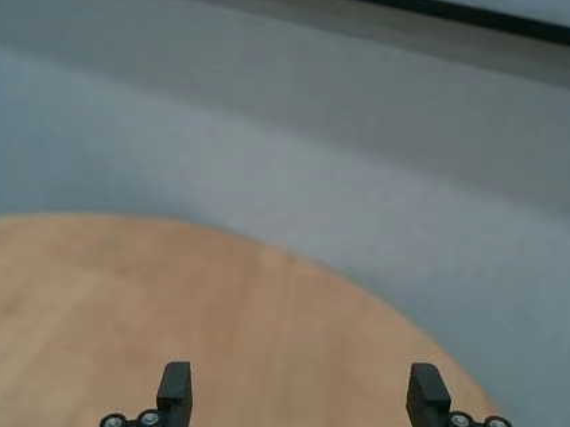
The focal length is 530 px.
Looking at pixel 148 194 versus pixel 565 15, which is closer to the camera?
pixel 565 15

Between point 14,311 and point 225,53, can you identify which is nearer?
point 14,311

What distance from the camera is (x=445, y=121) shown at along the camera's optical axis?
425 mm

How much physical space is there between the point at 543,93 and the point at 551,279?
15.2 cm

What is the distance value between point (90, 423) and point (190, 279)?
0.17 m

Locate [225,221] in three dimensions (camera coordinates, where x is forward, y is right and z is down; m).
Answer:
(0.544, -0.061, 0.008)

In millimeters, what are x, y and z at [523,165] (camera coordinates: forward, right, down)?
(416, 183, -37)

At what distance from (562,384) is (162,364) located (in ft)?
1.15

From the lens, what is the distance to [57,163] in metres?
0.60

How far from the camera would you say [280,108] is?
0.47m

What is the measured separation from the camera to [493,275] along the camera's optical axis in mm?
457

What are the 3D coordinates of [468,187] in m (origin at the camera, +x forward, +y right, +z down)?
(0.438, 0.149, -0.021)

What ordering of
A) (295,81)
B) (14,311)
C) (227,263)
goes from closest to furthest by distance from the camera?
(14,311) → (295,81) → (227,263)

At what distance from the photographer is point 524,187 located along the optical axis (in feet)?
1.38

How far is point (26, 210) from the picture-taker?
65.4 centimetres

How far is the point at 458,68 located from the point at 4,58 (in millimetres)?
472

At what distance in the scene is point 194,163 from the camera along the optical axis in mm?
532

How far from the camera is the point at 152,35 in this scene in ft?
1.62

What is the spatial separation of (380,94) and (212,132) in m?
0.17

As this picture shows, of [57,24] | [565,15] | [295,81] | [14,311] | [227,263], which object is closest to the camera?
[565,15]

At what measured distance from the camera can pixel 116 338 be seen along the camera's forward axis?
1.246 ft

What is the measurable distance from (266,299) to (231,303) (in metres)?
0.03
